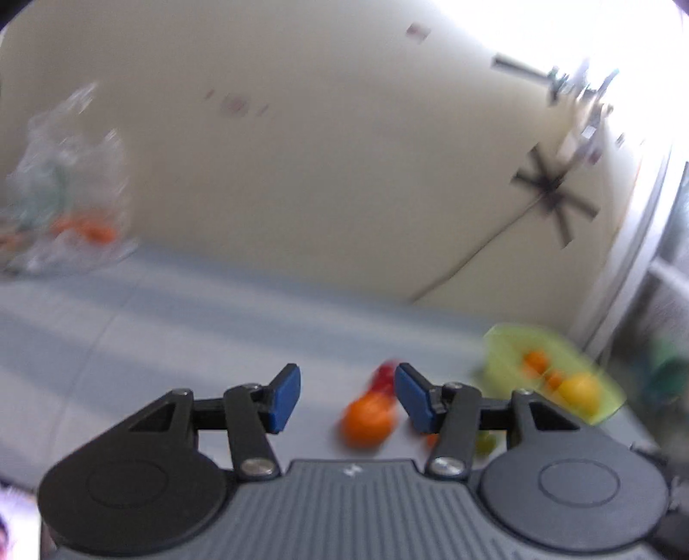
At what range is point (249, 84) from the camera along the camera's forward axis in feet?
1.07

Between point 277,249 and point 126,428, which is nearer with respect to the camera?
point 126,428

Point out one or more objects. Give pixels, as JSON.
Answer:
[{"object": "red fruit", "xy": [386, 375]}, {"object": "clear plastic bag", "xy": [69, 185]}]

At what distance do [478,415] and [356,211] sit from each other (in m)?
0.39

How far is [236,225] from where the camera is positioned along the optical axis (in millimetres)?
419

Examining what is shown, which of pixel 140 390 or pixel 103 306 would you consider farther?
pixel 103 306

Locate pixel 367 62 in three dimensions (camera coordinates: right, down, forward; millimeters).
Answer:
(18, -301, 333)

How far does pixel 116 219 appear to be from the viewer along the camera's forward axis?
33.8cm

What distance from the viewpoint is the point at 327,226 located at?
17.33 inches

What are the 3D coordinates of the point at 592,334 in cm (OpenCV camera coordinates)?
(55.1, 8.8, 58.8)

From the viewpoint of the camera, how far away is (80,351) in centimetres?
19.6

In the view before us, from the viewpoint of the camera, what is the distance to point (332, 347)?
1.089ft

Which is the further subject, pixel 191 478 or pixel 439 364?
pixel 439 364

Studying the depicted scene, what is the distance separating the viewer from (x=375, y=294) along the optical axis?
1.650 feet

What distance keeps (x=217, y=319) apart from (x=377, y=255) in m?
0.26

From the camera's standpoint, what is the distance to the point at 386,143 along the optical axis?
1.290ft

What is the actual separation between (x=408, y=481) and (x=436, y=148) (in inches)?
17.21

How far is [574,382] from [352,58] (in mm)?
481
